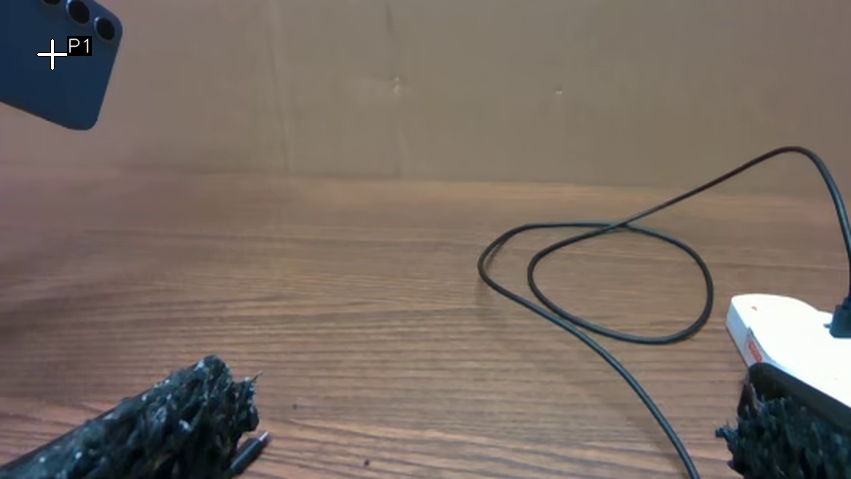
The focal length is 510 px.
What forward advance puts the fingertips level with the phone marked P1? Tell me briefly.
About 0.209 meters.
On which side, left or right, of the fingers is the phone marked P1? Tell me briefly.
Left, as far as I can tell.
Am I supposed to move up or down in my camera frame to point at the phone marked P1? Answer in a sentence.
Move the hand up.
